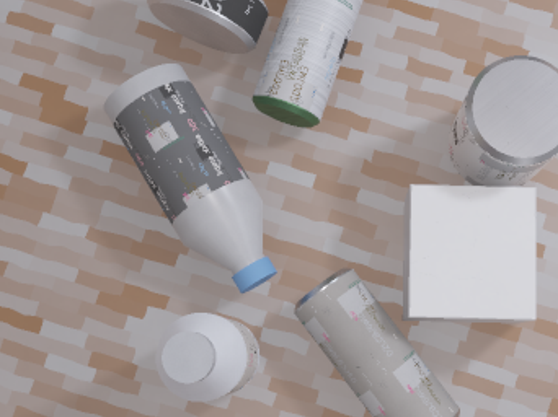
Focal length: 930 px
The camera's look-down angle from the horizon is 80°.
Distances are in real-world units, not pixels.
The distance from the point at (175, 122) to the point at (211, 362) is 19.3 centimetres.
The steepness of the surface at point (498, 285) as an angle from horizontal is 0°.
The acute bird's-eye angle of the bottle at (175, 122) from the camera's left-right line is 59°.
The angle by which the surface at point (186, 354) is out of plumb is 90°.
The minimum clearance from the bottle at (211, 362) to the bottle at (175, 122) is 2.0 centimetres.
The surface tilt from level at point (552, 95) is 0°.
